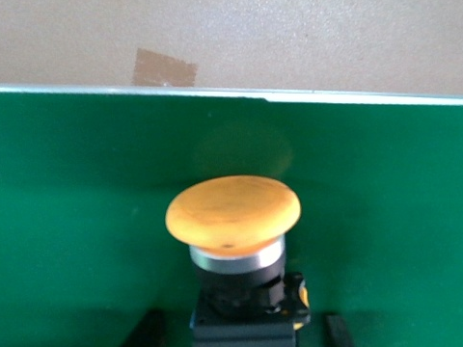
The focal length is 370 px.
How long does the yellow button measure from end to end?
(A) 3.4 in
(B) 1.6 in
B
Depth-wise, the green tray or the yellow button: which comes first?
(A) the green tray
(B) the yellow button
B
